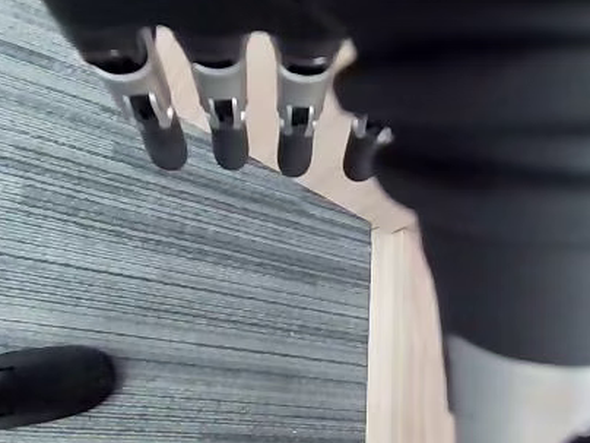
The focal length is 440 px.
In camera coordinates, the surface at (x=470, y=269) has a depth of 0.050m.
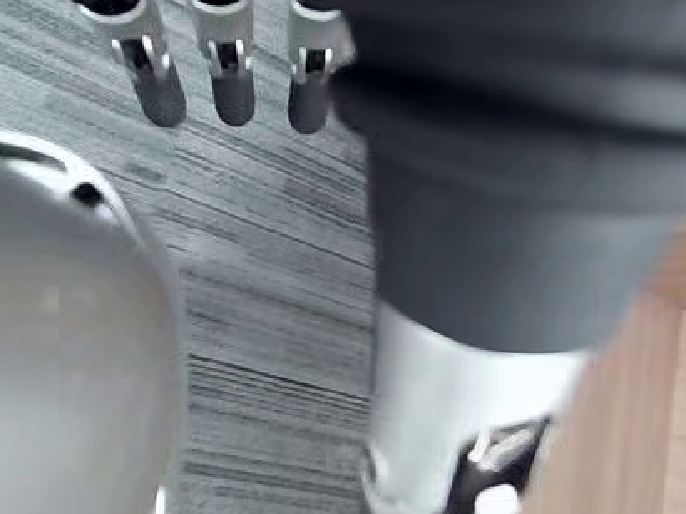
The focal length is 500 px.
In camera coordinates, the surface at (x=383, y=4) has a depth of 0.046m.
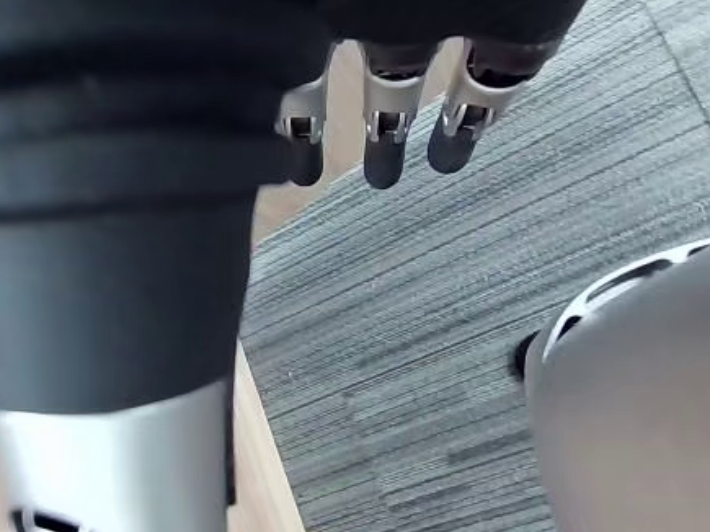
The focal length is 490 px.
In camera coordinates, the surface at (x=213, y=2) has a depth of 0.047m.
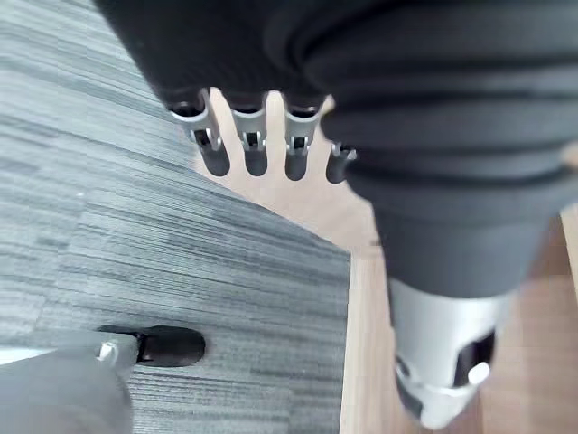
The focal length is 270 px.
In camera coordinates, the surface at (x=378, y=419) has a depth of 0.545m.
